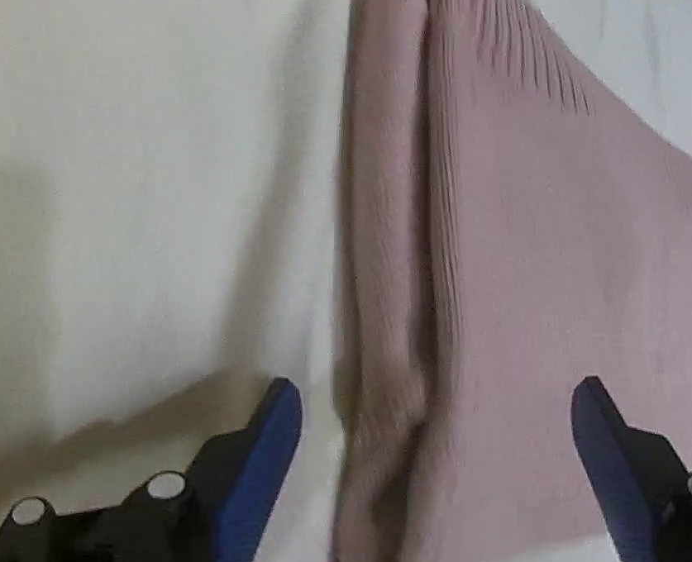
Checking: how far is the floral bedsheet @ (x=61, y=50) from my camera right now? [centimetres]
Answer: ~10.2 centimetres
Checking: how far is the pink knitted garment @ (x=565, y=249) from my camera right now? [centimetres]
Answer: ~21.6 centimetres
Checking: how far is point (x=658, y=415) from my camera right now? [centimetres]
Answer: ~26.6 centimetres
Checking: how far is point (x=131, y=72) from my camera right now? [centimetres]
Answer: ~11.4 centimetres
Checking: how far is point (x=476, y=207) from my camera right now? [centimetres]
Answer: ~17.8 centimetres
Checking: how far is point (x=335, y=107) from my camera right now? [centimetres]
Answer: ~15.1 centimetres
